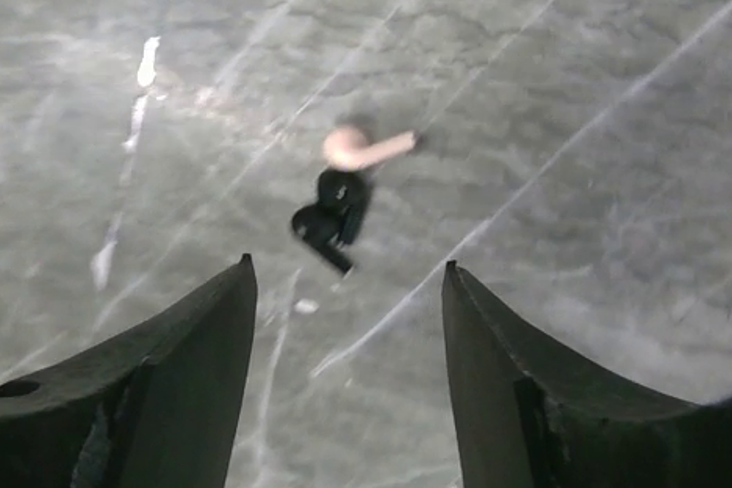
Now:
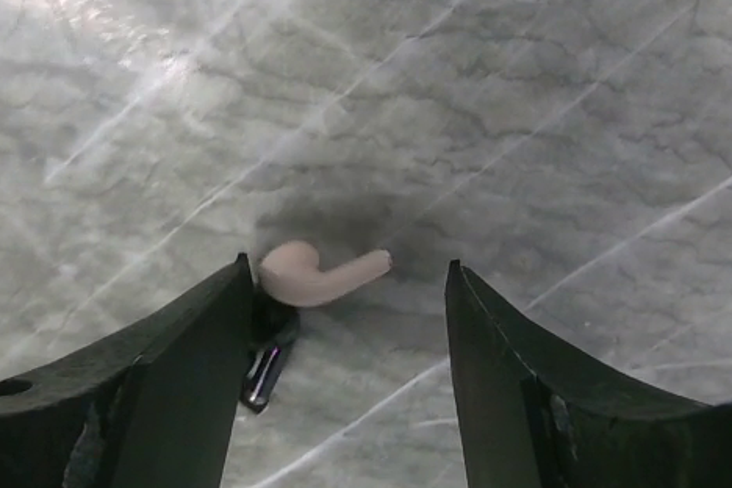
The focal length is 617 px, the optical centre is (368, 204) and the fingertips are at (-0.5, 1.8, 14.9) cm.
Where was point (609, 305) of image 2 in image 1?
[604, 165]
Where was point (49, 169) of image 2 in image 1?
[200, 94]
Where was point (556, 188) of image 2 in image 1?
[545, 71]
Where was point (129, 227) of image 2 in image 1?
[251, 132]
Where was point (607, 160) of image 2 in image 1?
[580, 45]
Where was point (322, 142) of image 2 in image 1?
[375, 55]
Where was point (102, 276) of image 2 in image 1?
[235, 171]
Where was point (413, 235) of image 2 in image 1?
[446, 119]
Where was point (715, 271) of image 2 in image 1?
[685, 128]
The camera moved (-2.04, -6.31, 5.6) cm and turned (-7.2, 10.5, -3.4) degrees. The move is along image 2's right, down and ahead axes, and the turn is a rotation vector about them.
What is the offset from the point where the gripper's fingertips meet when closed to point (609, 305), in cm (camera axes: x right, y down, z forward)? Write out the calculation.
Same point in image 1: (604, 165)
Lens distortion: small
Corrected for the turn = (604, 165) rotated by (7.2, -10.5, 3.4) degrees = (488, 100)
Shift in y = 100 - 305 = -205 px
Pixels from centre = 100 - 204 = -104 px
Depth = (focal length * move down - pixels from centre * move ahead) / shift = (617 * (-6.31) - (-104) * 5.6) / (-205) = (-3893.27 - (-582.4)) / (-205) = -3310.87 / (-205) = 16.2 cm
Right of the camera = (x - centre x) * depth / focal length = (609 - 368) * 16.2 / 617 = 6.3 cm
Down from the camera = (y - centre y) * depth / focal length = (305 - 204) * 16.2 / 617 = 2.7 cm
From the fingertips = (right, down, depth) - fingertips = (6.3, 2.7, 16.2) - (-0.5, 1.8, 14.9) = (6.8, 0.9, 1.3) cm
Between the fingers? no
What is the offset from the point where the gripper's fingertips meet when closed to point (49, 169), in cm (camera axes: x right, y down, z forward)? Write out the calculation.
Same point in image 1: (200, 94)
Lens distortion: small
Corrected for the turn = (200, 94) rotated by (7.2, -10.5, 3.4) degrees = (73, -14)
Shift in y = -14 - 169 = -183 px
Pixels from centre = -14 - 204 = -218 px
Depth = (focal length * move down - pixels from centre * move ahead) / shift = (617 * (-6.31) - (-218) * 5.6) / (-183) = (-3893.27 - (-1220.8)) / (-183) = -2672.47 / (-183) = 14.6 cm
Right of the camera = (x - centre x) * depth / focal length = (49 - 368) * 14.6 / 617 = -7.5 cm
Down from the camera = (y - centre y) * depth / focal length = (169 - 204) * 14.6 / 617 = -0.8 cm
From the fingertips = (right, down, depth) - fingertips = (-7.5, -0.8, 14.6) - (-0.5, 1.8, 14.9) = (-7.0, -2.6, -0.3) cm
Between the fingers? no
